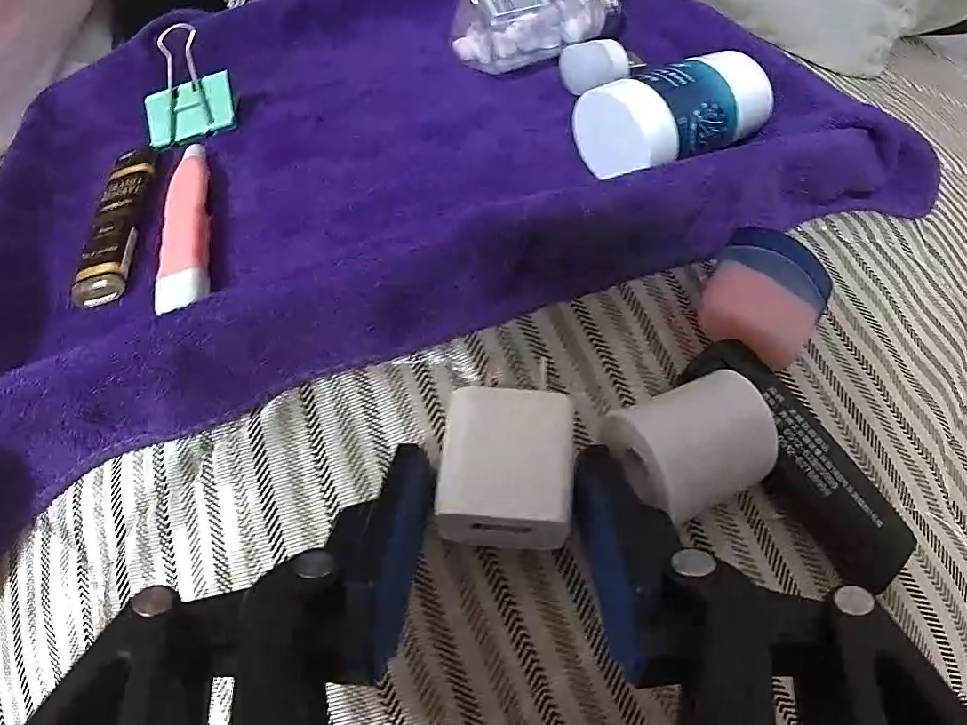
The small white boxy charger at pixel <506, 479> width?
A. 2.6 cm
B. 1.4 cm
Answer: A.
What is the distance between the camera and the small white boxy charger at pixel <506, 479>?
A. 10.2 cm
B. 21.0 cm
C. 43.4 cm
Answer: A.
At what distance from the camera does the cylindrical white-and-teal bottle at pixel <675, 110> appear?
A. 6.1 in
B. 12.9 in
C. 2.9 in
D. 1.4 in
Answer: A.
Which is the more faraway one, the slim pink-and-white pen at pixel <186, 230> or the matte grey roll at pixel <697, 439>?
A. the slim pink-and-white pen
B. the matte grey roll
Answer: A.
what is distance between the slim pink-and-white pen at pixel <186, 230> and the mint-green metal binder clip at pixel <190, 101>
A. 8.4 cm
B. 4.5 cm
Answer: A.
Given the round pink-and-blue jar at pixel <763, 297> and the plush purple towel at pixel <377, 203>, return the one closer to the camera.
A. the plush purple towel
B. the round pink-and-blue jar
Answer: B.
